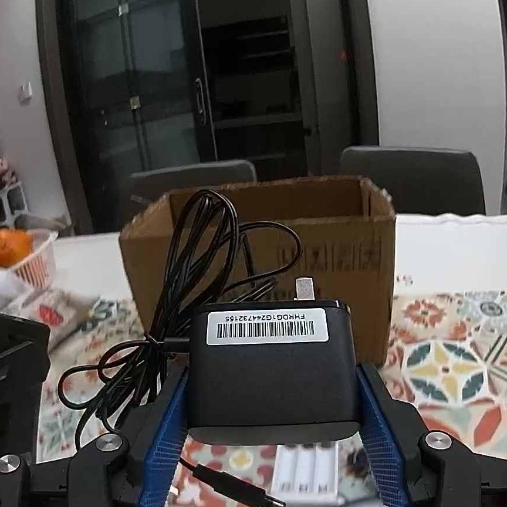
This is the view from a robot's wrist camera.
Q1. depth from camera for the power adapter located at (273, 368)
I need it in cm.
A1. 10.1

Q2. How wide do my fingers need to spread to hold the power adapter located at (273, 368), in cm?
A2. 4.8

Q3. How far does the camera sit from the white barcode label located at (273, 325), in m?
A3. 0.108

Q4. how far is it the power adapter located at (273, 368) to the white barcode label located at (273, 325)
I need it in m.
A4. 0.013

